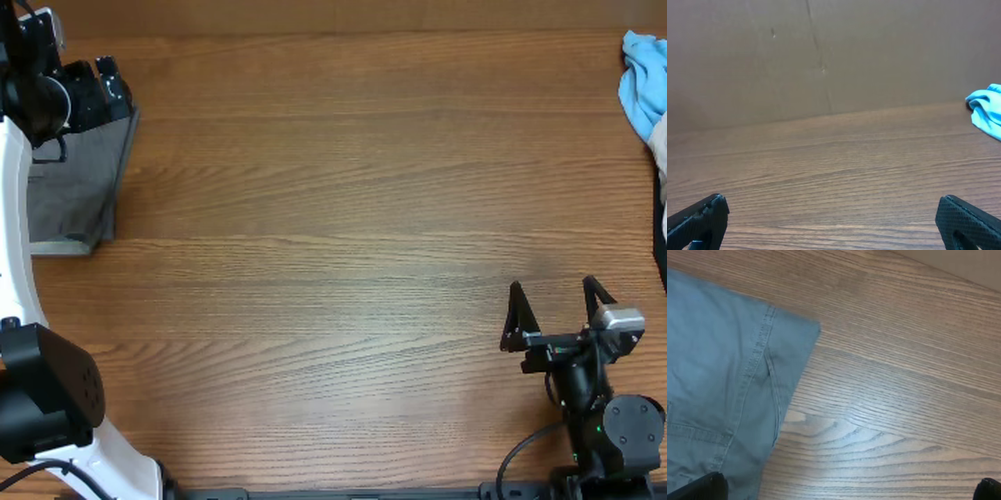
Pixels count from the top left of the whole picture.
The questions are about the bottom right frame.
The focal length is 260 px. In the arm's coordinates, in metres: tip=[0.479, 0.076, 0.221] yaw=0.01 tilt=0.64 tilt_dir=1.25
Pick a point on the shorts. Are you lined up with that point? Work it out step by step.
Shorts: pixel (675, 371)
Where the gripper would land if lowered straight down: (806, 449)
Gap right in the image ≈ -0.134 m
Gap up in the image ≈ 0.079 m
Image right, in the arm's axes = (cos(yaw), sin(yaw)) = (cos(0.01), sin(0.01)) = (1.000, 0.010)
Image up, in the arm's axes = (-sin(yaw), cos(yaw)) = (-0.010, 1.000)
Move = gap right × image right + gap up × image up = -0.134 × (1.000, 0.010) + 0.079 × (-0.010, 1.000) = (-0.135, 0.078) m
Goal = tip + move = (0.479, 0.076) + (-0.135, 0.078) = (0.344, 0.154) m
Distance to move = √((-0.135)² + 0.078²) = 0.156 m
Lined up (within 0.02 m)? 0.156 ≥ 0.02, so no
